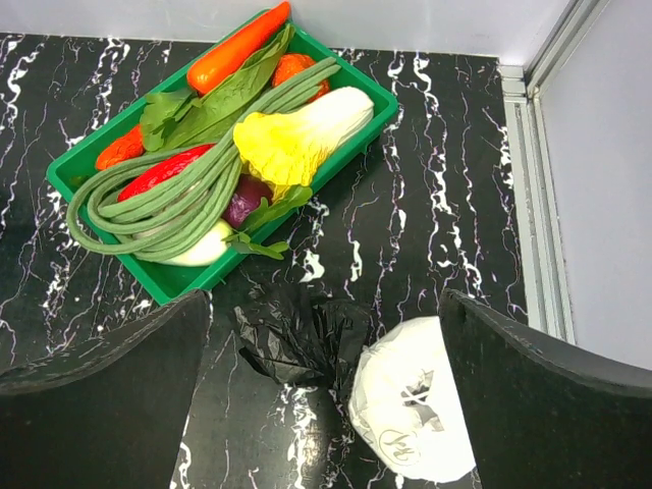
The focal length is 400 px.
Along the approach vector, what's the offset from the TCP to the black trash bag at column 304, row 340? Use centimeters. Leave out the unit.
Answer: 11.9
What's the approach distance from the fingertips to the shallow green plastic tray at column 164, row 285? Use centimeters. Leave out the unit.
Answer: 17.5
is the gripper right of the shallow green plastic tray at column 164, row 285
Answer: yes
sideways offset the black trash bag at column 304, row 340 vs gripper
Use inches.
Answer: left by 1.0
